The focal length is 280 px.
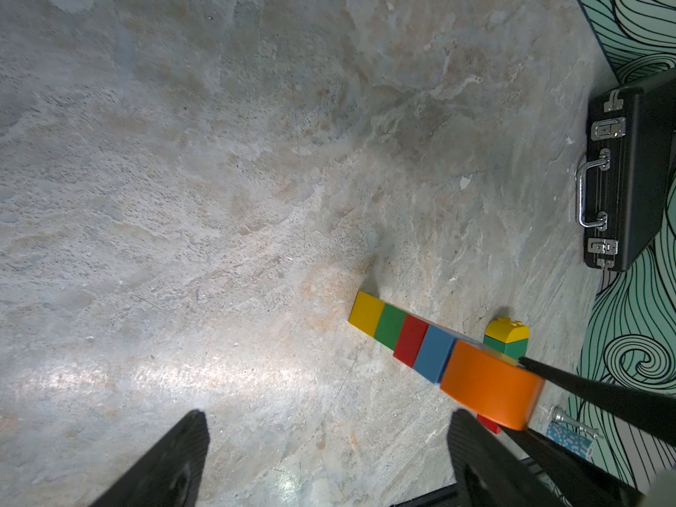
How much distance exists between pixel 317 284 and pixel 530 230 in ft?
1.25

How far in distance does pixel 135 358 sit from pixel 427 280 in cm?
29.2

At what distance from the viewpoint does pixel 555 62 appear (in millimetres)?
432

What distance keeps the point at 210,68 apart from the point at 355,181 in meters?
0.14

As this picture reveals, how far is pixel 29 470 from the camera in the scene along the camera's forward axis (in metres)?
0.16

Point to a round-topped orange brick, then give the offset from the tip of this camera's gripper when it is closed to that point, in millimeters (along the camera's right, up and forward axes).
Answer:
(491, 385), offset (91, -19, 71)

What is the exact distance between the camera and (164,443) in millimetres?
75

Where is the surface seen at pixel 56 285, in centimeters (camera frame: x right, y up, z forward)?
(-16.7, -1.8, 16.2)

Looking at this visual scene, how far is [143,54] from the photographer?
0.17 m

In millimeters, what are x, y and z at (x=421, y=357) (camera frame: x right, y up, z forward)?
(57, -67, 196)

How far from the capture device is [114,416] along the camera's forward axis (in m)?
0.19

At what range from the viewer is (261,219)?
0.736ft

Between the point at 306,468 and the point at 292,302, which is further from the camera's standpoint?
the point at 306,468

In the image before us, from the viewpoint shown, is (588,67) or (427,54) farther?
(588,67)

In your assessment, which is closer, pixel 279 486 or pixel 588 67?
pixel 279 486

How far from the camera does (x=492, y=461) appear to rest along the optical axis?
70 mm

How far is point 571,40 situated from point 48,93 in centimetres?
62.6

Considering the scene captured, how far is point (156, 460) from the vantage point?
6.9 centimetres
